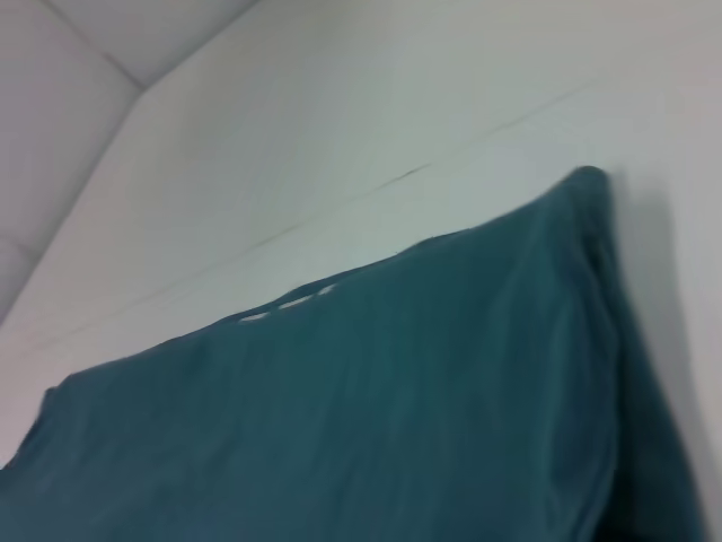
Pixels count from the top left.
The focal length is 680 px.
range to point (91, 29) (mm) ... 1139
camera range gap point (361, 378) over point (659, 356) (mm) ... 105
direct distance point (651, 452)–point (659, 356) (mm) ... 40
